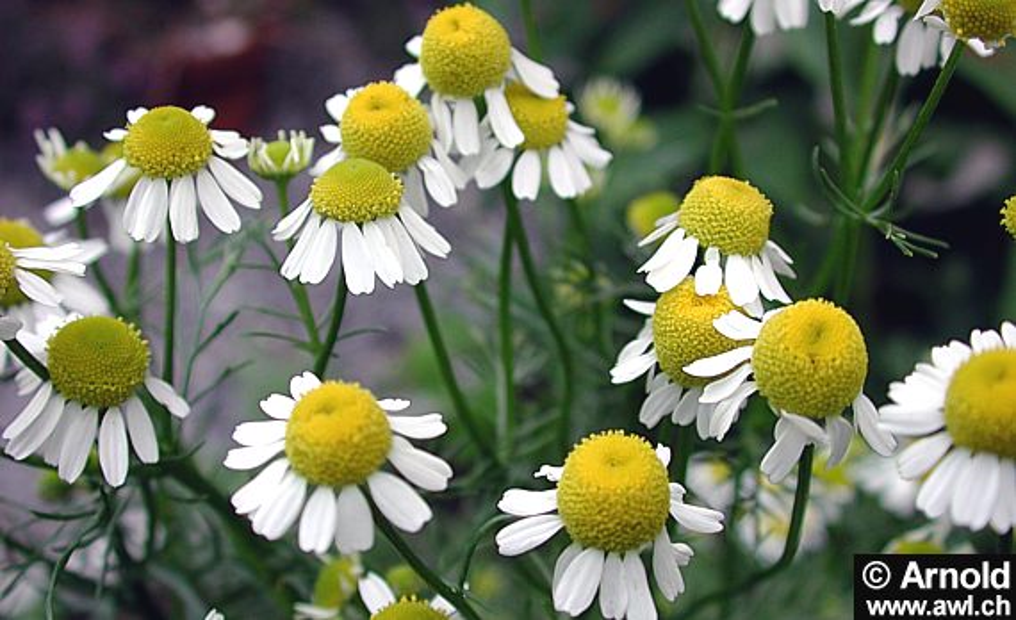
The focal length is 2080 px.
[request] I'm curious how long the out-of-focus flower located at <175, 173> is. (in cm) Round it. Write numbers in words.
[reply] two centimetres
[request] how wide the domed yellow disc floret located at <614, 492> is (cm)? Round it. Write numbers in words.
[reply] one centimetre
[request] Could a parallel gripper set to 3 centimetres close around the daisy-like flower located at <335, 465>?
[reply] yes
